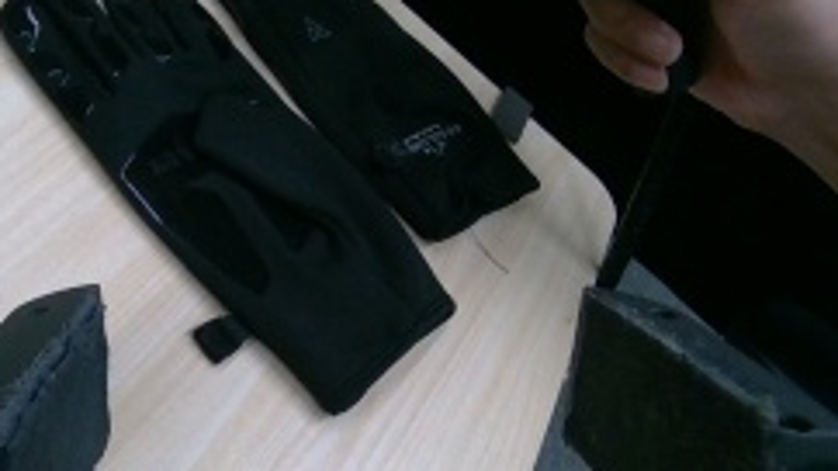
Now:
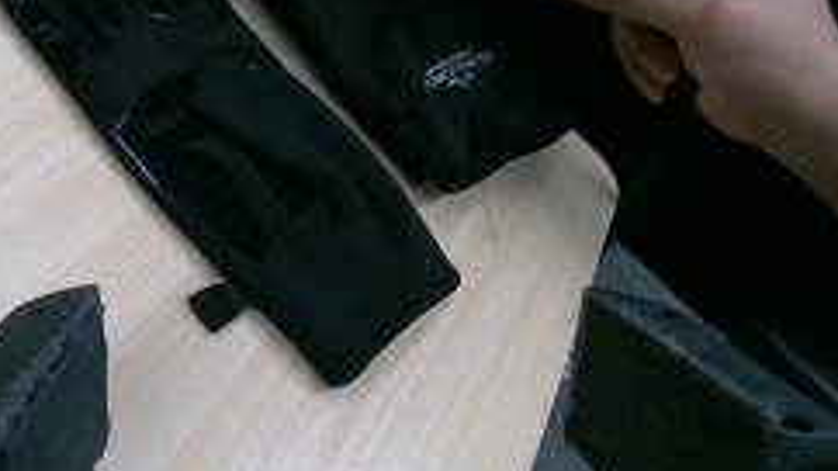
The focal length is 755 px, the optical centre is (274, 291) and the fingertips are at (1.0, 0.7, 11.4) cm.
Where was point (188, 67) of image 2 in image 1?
[192, 106]
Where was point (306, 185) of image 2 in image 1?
[305, 218]
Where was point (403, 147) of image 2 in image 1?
[391, 197]
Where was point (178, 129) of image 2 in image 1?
[182, 168]
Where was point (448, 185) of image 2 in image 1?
[435, 234]
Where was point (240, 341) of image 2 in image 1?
[242, 372]
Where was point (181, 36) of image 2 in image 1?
[185, 76]
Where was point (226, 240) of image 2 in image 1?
[228, 274]
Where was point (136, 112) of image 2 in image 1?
[142, 153]
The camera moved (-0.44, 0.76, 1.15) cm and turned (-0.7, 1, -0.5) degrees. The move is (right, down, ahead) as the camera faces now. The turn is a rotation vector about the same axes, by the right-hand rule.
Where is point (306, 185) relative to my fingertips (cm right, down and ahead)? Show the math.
Match in image 1: (305, 218)
Lens distortion: small
Corrected for the turn = (305, 218) rotated by (0.7, -1, 0.5) degrees = (293, 209)
Parallax in y = 209 - 185 = 24 px
Pixels from centre = 209 - 291 = -82 px
Depth = (focal length * move down - pixels from centre * move ahead) / parallax = (755 * 0.76 - (-82) * 1.15) / 24 = (573.8 - (-94.3)) / 24 = 668.1 / 24 = 27.8 cm
Right of the camera = (x - centre x) * depth / focal length = (306 - 274) * 27.8 / 755 = 1.2 cm
Down from the camera = (y - centre y) * depth / focal length = (185 - 291) * 27.8 / 755 = -3.9 cm
From the fingertips = (right, down, depth) - fingertips = (1.2, -3.9, 27.8) - (1.0, 0.7, 11.4) = (0.2, -4.6, 16.4) cm
Is that point where the fingertips would close? no
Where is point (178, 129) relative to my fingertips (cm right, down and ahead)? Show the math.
Match in image 1: (182, 168)
Lens distortion: small
Corrected for the turn = (182, 168) rotated by (0.7, -1, 0.5) degrees = (170, 157)
Parallax in y = 157 - 129 = 28 px
Pixels from centre = 157 - 291 = -134 px
Depth = (focal length * move down - pixels from centre * move ahead) / parallax = (755 * 0.76 - (-134) * 1.15) / 28 = (573.8 - (-154.1)) / 28 = 727.9 / 28 = 26.0 cm
Right of the camera = (x - centre x) * depth / focal length = (178 - 274) * 26.0 / 755 = -3.3 cm
Down from the camera = (y - centre y) * depth / focal length = (129 - 291) * 26.0 / 755 = -5.6 cm
From the fingertips = (right, down, depth) - fingertips = (-3.3, -5.6, 26.0) - (1.0, 0.7, 11.4) = (-4.3, -6.3, 14.6) cm
Is that point where the fingertips would close? no
